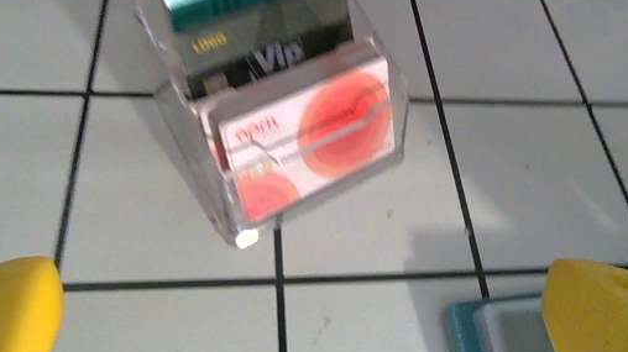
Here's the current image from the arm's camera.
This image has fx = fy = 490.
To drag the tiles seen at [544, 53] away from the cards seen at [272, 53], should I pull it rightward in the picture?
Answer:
yes
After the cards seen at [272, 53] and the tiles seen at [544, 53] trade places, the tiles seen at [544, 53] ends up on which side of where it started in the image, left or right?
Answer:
left
